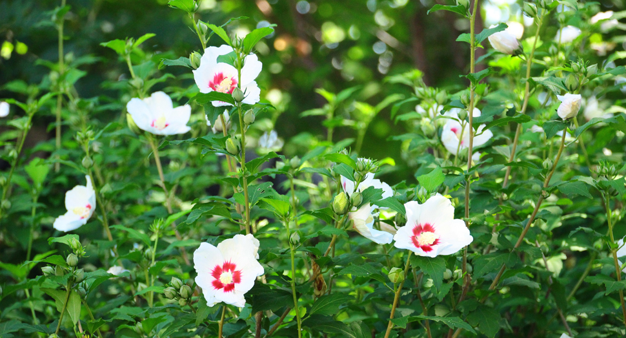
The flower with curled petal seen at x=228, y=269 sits 104.5 cm from the camera.
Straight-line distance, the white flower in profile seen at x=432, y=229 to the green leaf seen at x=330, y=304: 16.9 cm.
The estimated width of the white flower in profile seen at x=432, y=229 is 9.1 cm.
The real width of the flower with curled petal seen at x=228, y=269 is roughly 8.5 cm.
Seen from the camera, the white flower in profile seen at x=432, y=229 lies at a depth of 103.4 cm.
